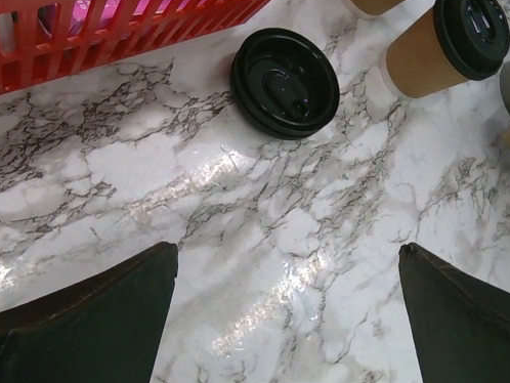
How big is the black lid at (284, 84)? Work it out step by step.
True span ~ 8.8 cm
Edges: (243, 43), (325, 125)
Span in pixels = sqrt((325 - 243)**2 + (125 - 43)**2) = 116 px
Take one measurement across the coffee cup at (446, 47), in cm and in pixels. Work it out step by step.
True span ~ 7.6 cm
Edges: (419, 20), (479, 79)
Span in pixels = sqrt((479 - 419)**2 + (79 - 20)**2) = 84 px
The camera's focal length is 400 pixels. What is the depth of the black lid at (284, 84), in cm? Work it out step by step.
Distance from the camera = focal length * true span / span in pixels = 400 * 8.8 / 116 = 30.3 cm
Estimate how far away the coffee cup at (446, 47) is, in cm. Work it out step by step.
Distance from the camera = focal length * true span / span in pixels = 400 * 7.6 / 84 = 36.2 cm
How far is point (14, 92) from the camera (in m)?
0.24
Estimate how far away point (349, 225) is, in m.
0.36
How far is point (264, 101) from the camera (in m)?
0.32
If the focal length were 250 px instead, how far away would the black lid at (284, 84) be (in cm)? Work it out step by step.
Distance from the camera = focal length * true span / span in pixels = 250 * 8.8 / 116 = 19.0 cm
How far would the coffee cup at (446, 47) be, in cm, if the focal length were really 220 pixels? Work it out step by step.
Distance from the camera = focal length * true span / span in pixels = 220 * 7.6 / 84 = 19.9 cm
